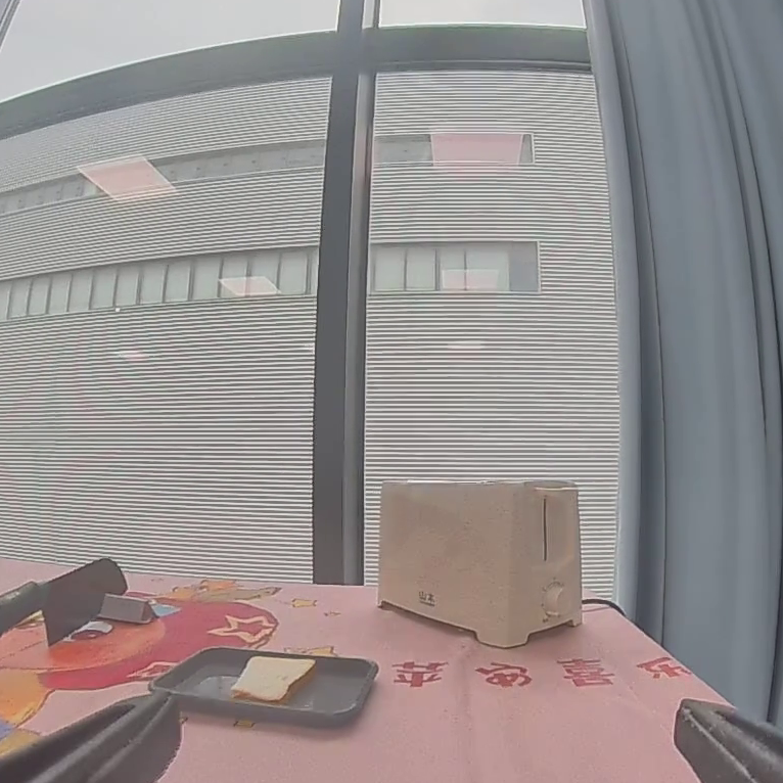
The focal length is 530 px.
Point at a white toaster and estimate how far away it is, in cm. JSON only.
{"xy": [475, 556], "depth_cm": 52.8}
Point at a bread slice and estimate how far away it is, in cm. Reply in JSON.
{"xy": [271, 676], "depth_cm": 38.3}
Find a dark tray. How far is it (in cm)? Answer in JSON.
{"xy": [202, 671], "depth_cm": 40.3}
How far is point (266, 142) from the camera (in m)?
1.19
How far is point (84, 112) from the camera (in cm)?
123.1
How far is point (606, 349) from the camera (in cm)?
108.8
